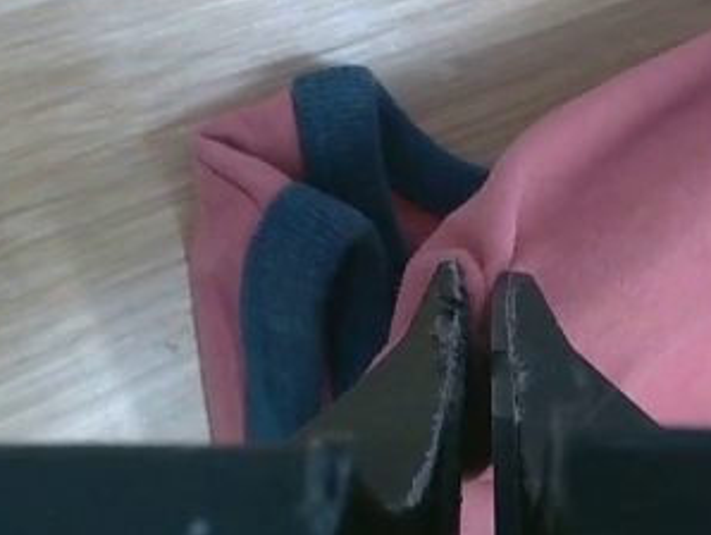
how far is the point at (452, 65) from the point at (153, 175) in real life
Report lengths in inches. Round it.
3 inches
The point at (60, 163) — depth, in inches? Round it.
7 inches
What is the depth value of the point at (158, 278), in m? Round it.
0.20 meters
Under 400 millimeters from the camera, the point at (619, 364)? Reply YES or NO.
YES
